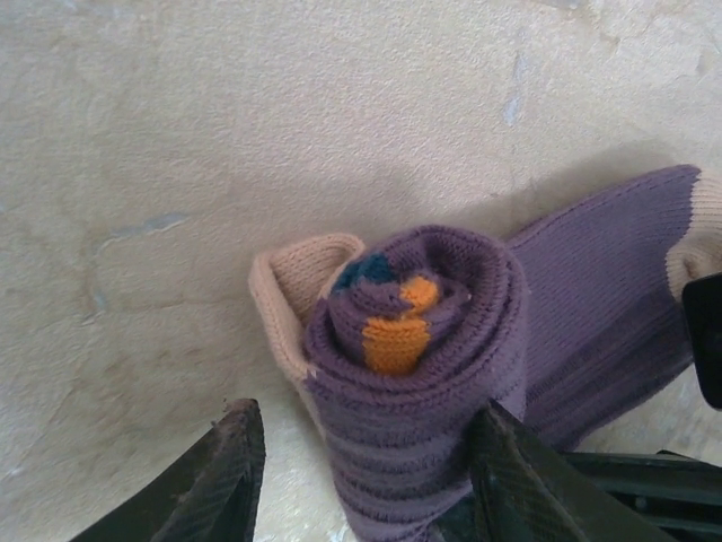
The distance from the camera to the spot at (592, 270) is 4.8 in.
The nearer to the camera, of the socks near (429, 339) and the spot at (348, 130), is the socks near (429, 339).
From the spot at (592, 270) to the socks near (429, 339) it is 2.7 in.
